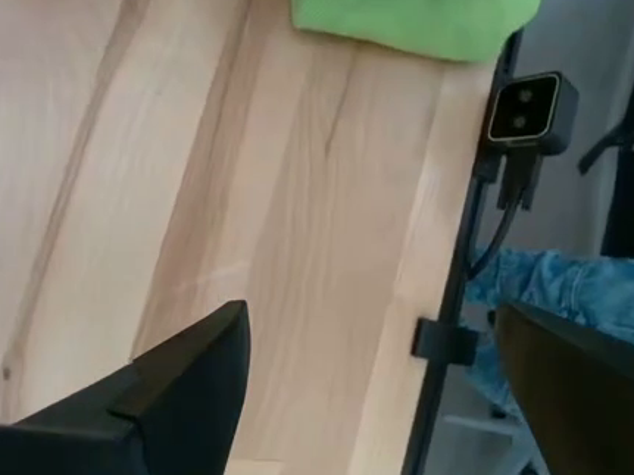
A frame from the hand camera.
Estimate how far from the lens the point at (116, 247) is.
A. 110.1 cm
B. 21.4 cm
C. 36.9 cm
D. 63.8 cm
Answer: B. 21.4 cm
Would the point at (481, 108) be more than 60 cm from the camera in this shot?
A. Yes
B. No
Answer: B. No
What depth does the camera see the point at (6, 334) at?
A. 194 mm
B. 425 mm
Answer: A. 194 mm
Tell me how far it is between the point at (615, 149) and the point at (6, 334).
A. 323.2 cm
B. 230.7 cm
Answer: B. 230.7 cm
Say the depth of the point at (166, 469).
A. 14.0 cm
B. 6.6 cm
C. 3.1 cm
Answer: B. 6.6 cm
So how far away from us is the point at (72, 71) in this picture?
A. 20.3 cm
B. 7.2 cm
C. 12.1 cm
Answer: A. 20.3 cm
